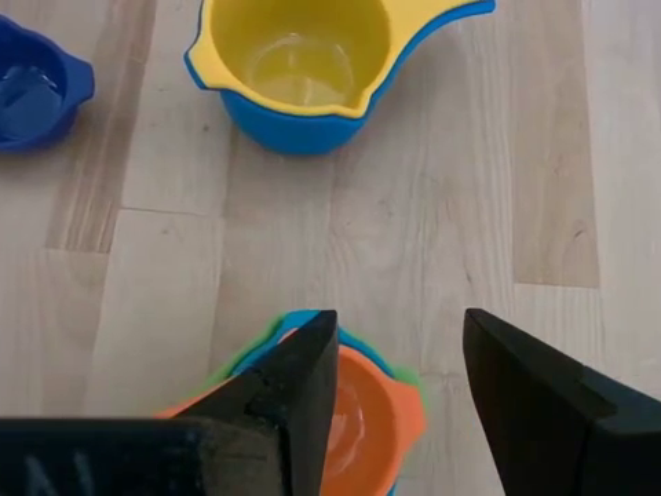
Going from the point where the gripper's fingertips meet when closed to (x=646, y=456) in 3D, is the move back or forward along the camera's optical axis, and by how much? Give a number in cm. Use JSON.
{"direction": "back", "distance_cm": 6.2}

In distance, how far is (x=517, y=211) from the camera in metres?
0.22

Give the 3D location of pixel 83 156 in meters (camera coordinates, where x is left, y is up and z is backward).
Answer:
(0.109, 0.040, -0.203)

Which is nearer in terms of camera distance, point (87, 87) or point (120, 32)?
point (87, 87)

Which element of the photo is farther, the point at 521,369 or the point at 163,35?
the point at 163,35

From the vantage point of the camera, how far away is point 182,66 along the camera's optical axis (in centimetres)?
21.8

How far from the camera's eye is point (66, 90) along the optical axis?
0.612ft

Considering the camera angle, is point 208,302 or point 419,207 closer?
point 208,302

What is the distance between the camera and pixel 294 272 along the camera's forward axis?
202 millimetres

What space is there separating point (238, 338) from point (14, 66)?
15.1cm

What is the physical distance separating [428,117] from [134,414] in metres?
0.19

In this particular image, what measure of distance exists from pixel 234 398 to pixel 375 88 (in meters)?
0.14

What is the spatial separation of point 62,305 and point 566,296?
9.00 inches

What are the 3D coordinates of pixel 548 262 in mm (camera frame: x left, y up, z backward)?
(-110, -7, -216)

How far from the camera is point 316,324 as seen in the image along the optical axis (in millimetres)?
95

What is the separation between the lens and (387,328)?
200 mm

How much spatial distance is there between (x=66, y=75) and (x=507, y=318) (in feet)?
0.72

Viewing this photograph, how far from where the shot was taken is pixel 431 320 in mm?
203

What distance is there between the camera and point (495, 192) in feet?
0.73

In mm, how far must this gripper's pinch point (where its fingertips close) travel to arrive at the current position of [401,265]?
102

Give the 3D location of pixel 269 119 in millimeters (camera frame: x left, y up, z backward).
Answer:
(23, 49, -172)

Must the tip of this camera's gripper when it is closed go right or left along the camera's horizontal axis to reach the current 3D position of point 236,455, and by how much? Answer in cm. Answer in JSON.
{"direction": "left", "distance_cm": 2.6}

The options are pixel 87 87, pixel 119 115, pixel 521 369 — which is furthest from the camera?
pixel 119 115

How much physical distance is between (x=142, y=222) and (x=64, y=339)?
0.186 ft

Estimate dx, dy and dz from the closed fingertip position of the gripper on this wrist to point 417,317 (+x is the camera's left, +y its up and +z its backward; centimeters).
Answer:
(-2.3, -1.3, -9.5)

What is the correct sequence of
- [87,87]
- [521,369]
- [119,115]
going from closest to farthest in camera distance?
[521,369]
[87,87]
[119,115]

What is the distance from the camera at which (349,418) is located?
0.506 ft
